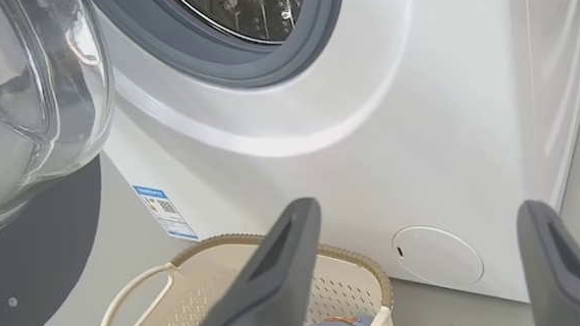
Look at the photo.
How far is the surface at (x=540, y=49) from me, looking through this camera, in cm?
Roughly 42.0 centimeters.
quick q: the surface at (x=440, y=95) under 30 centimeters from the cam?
Nope.
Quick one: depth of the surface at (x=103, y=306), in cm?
Roughly 83.4 centimeters.
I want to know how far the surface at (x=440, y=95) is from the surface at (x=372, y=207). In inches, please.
Roughly 7.2 inches.
